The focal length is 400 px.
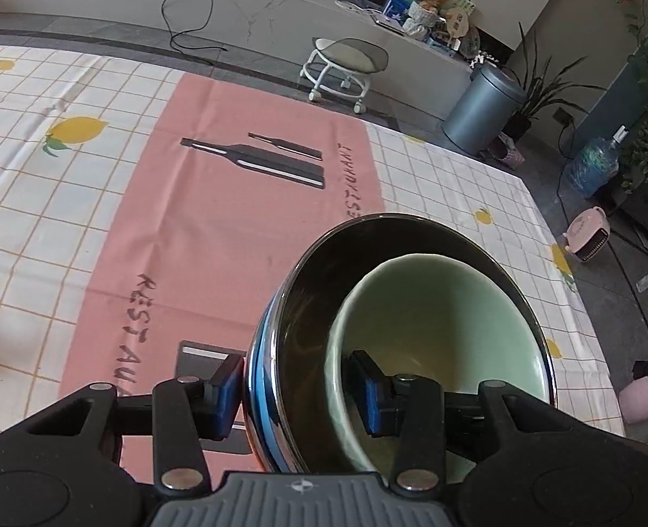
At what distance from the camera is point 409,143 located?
2.122 ft

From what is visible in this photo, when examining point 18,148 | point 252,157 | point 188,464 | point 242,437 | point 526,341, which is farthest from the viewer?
point 252,157

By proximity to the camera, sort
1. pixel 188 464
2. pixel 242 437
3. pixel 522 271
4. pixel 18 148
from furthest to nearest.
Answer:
pixel 522 271
pixel 18 148
pixel 242 437
pixel 188 464

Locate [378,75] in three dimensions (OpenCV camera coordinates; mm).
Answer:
(253, -848, 1671)

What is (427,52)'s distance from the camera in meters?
1.590

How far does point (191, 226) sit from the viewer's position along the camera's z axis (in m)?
0.362

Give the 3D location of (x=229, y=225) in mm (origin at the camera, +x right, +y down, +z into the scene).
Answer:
(-92, -37, 382)

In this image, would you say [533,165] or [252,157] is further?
[533,165]

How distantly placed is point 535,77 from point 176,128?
207.4cm

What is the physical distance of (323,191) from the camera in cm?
47.0

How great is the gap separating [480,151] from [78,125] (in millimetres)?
1770

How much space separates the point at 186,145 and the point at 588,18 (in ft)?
7.779

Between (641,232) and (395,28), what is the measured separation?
2.675 metres

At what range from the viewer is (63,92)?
399 mm

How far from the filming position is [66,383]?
0.233m

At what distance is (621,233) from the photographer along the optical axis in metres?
2.336

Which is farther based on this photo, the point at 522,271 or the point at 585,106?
the point at 585,106

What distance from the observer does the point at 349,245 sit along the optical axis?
15.7 cm

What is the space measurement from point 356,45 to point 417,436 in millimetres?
1579

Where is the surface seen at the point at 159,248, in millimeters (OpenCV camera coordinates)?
(-145, -13, 333)

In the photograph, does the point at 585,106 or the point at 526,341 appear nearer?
the point at 526,341

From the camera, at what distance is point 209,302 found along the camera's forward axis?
32.3 centimetres

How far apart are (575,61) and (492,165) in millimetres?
956
